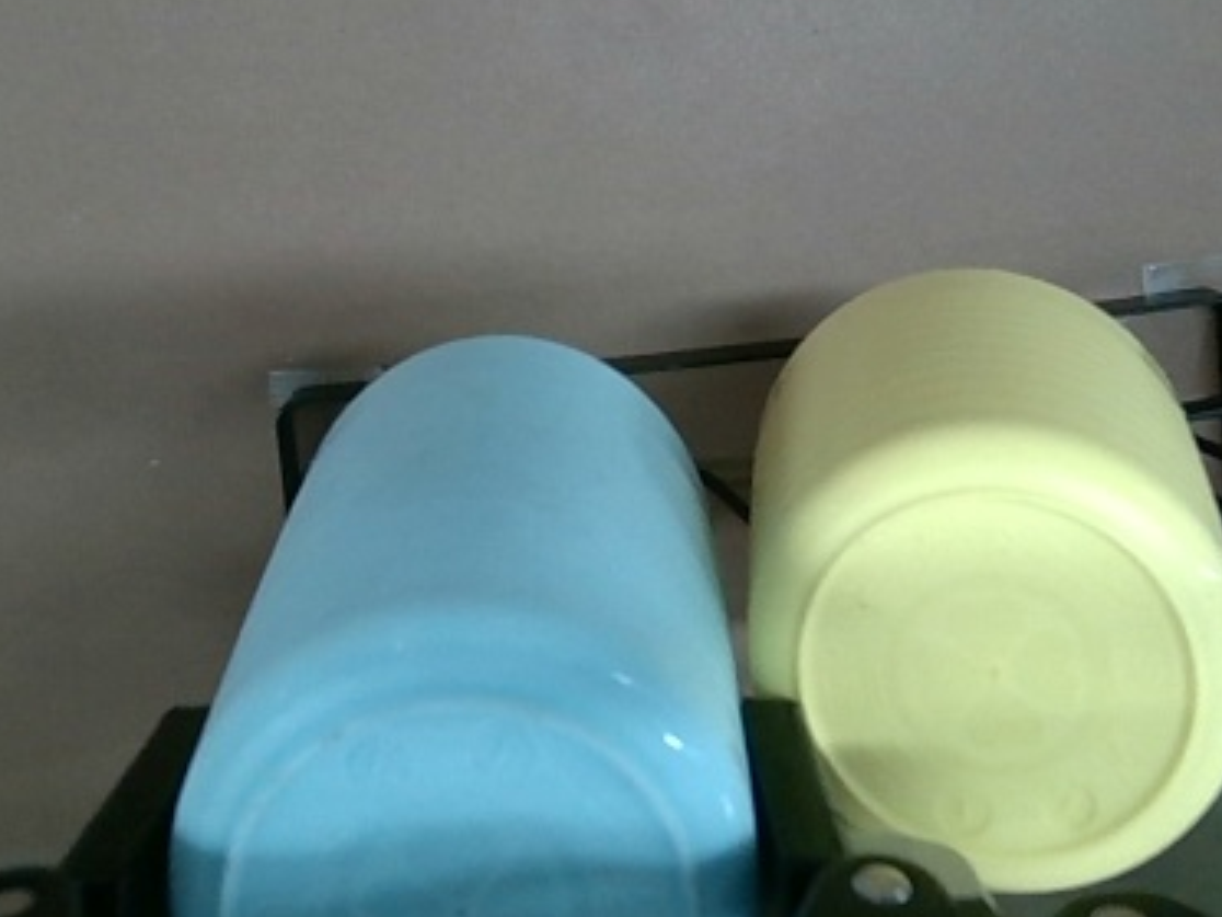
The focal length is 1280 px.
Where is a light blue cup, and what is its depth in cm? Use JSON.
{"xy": [464, 813], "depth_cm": 13.1}
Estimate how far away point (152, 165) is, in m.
0.289
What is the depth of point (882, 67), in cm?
29.7
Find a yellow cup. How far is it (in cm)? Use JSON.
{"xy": [996, 589], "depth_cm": 14.7}
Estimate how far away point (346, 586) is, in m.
0.145
